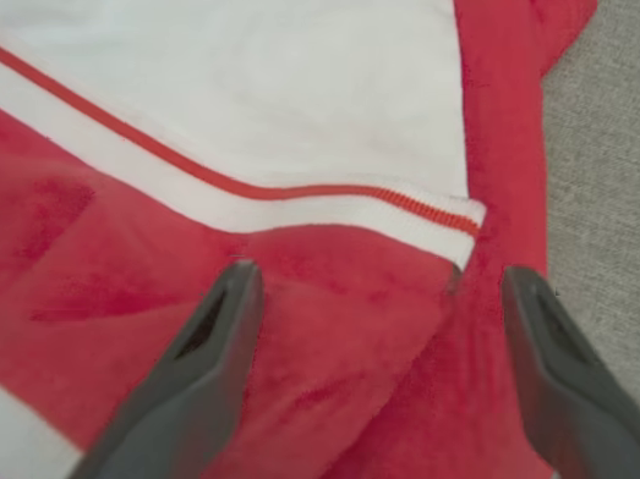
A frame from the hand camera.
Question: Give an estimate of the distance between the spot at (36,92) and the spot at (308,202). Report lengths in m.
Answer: ~0.082 metres

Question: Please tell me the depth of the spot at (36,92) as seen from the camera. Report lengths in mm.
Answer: ~160 millimetres

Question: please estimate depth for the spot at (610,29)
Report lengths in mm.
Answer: ~183 millimetres

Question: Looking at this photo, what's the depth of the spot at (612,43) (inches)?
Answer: ~7.1 inches

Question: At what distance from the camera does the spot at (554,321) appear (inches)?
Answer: ~3.5 inches

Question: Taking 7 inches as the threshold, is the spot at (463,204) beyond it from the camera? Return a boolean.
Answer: false

